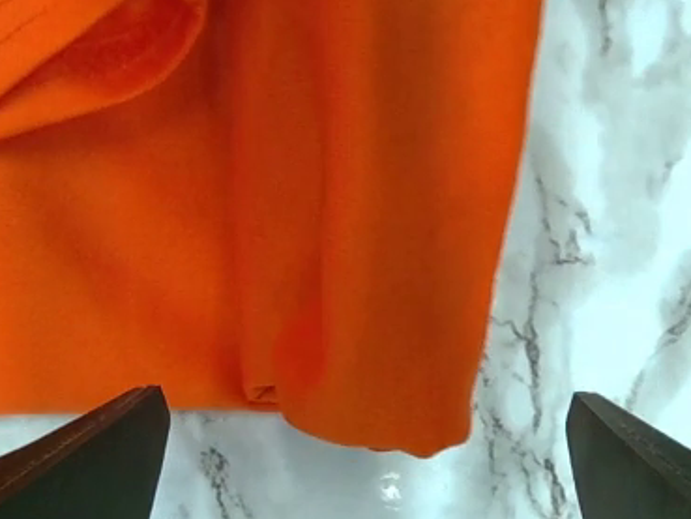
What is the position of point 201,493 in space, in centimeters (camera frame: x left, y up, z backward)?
(3.9, -6.3, -19.6)

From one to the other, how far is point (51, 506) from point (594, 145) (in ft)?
0.57

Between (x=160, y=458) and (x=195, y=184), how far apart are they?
6.6 centimetres

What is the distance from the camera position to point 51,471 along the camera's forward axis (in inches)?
4.03

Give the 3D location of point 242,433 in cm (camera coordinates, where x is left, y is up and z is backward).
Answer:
(2.8, -4.7, -19.7)

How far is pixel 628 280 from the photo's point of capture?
21.9cm

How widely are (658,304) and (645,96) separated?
6.3 centimetres

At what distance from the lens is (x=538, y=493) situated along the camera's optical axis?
0.22 m

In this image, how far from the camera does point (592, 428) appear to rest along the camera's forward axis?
0.426 feet

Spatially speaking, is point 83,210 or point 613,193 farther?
point 613,193

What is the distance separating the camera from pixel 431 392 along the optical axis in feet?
0.50

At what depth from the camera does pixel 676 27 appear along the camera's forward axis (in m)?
0.22

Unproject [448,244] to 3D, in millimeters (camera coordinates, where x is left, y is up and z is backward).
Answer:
(-21, 3, -147)

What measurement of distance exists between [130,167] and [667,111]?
15.4 cm

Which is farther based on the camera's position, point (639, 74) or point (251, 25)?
point (639, 74)

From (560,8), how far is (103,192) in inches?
5.22

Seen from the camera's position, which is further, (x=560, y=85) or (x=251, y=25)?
(x=560, y=85)

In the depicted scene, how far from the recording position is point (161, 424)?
0.15 m

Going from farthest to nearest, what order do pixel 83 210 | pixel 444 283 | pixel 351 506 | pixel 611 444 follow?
1. pixel 351 506
2. pixel 83 210
3. pixel 444 283
4. pixel 611 444

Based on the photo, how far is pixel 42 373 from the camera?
0.18 meters

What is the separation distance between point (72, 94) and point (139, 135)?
0.067ft

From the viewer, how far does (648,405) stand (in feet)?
0.74

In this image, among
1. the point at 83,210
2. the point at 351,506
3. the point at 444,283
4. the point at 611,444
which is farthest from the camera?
the point at 351,506
